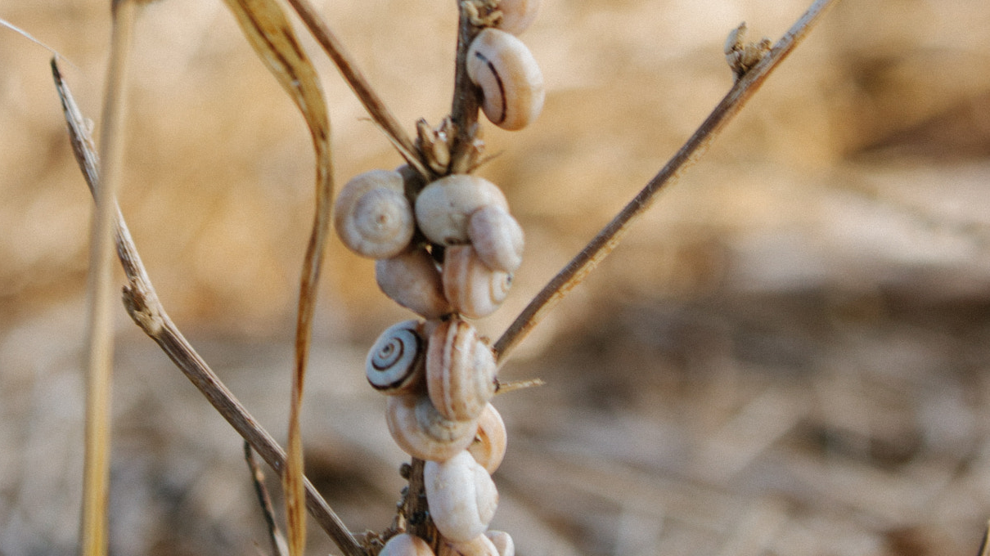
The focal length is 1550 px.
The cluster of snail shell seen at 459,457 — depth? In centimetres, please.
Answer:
21.6cm
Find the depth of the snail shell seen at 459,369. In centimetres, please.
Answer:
20.7cm
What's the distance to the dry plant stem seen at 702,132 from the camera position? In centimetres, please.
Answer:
23.3cm
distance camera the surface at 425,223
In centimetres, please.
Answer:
20.8cm
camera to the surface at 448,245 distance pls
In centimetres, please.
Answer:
21.0cm
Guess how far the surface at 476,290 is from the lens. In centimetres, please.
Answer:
20.7cm
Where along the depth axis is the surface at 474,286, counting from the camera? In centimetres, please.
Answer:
20.7cm
